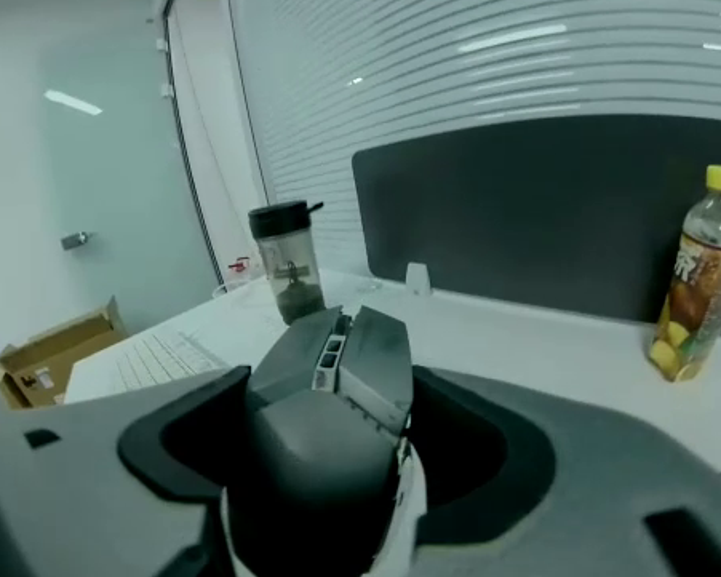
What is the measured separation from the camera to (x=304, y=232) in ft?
1.094

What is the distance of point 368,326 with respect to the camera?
5.01 inches

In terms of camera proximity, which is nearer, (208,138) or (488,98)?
(488,98)

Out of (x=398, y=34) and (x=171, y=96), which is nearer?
(x=398, y=34)

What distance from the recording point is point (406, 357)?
0.114 meters

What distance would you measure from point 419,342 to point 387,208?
21.6cm

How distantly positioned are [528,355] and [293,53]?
0.692 meters

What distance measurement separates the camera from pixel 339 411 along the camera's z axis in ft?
0.308

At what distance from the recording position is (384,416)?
0.092m

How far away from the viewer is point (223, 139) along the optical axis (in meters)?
1.396

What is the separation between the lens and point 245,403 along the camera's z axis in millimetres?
92

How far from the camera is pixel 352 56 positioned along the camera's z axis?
0.313m

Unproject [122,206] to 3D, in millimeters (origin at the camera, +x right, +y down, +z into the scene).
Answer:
(-1376, -430, 946)

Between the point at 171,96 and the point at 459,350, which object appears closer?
the point at 459,350

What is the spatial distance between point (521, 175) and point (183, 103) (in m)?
1.813

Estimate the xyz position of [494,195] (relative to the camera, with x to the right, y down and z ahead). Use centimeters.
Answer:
(17.6, -11.3, 28.1)

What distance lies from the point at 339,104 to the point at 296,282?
1.140ft

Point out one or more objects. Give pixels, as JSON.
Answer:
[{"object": "dark grey computer mouse", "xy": [317, 473]}]
